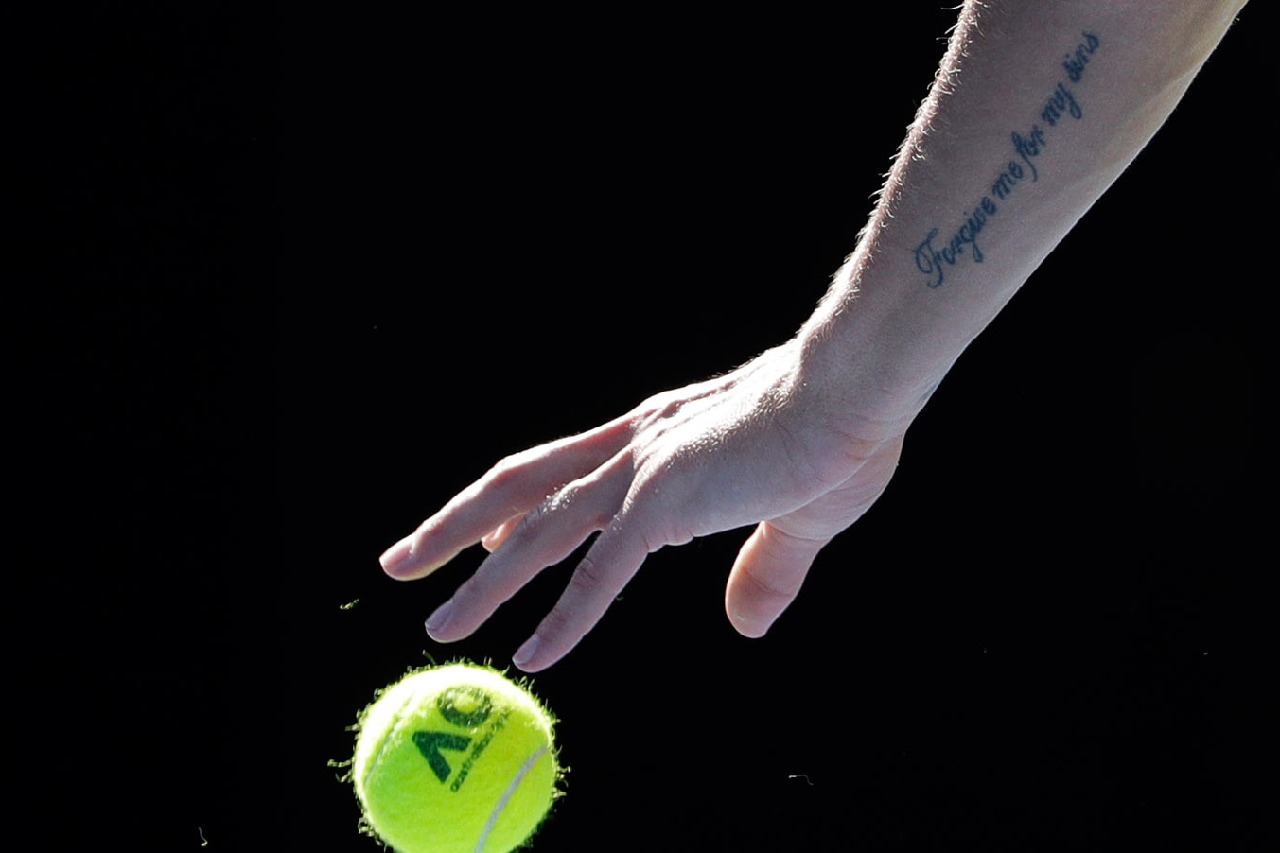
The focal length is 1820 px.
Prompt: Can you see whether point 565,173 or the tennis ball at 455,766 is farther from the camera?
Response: Point 565,173.

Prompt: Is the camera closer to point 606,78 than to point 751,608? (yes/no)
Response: No.

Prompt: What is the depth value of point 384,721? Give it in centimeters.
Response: Approximately 58.3 cm.

